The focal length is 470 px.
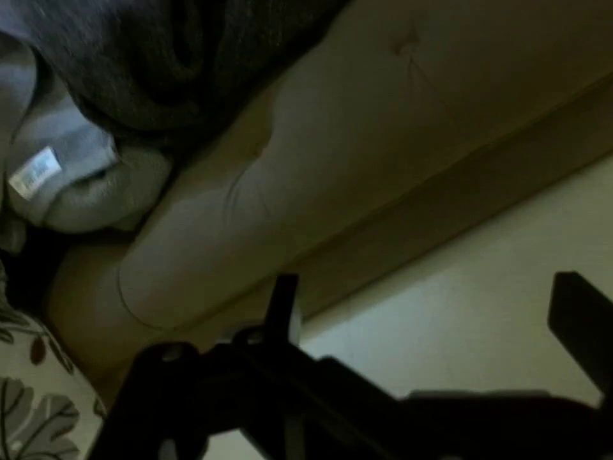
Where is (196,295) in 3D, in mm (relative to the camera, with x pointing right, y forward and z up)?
(-99, 430, -59)

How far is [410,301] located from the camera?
40.4 cm

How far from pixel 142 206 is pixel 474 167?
0.309 meters

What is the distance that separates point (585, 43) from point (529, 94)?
0.050m

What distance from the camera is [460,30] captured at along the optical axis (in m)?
0.358

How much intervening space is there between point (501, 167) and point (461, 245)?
0.248ft

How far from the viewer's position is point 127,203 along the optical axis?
45.1 centimetres

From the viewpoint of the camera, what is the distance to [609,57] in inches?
13.15

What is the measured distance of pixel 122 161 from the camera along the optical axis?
0.433 metres

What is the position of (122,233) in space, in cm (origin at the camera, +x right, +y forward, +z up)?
(-18.4, 48.6, -0.4)

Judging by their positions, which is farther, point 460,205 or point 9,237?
point 9,237

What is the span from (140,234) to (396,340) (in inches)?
10.28

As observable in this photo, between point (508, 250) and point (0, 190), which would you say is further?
point (0, 190)

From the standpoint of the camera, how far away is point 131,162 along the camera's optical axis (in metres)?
0.438

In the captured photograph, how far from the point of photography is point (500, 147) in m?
0.378

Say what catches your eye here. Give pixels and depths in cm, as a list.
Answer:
- blanket (196,58): 41.6 cm
- backrest (337,160): 38.4 cm

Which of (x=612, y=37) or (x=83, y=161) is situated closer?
(x=612, y=37)

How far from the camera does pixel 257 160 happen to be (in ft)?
1.423
